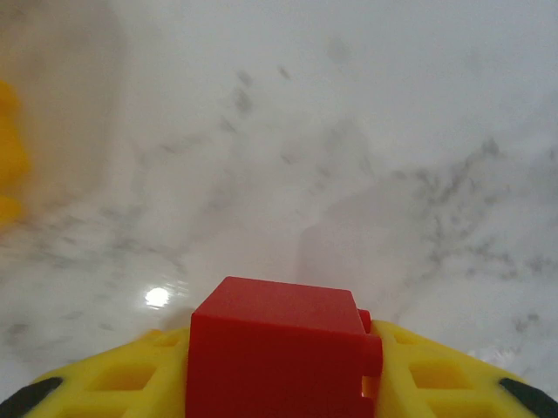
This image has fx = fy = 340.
1. Please tell me the depth of point x=445, y=63 as seen from the camera. A rough figure will do.
12 cm.
2. How far is the red lego at pixel x=277, y=334 to point x=382, y=319? A rough figure will do.
7 cm.
3. What's nearer the camera in this picture, the red lego at pixel x=277, y=334 or point x=45, y=259?
The red lego at pixel x=277, y=334.
4. Compare point x=20, y=374 with point x=487, y=374: which one is closer to the camera?
Point x=487, y=374.
5. How much distance lies between point x=261, y=387 and point x=20, y=374, point to point? A rough figure will do.
15 cm.
6. Can you estimate how far point x=487, y=293 is from point x=45, y=259? A rough figure will do.
18 cm.
7. Seen from the camera, which is farther off, point x=487, y=293 or point x=261, y=387?
Point x=487, y=293.
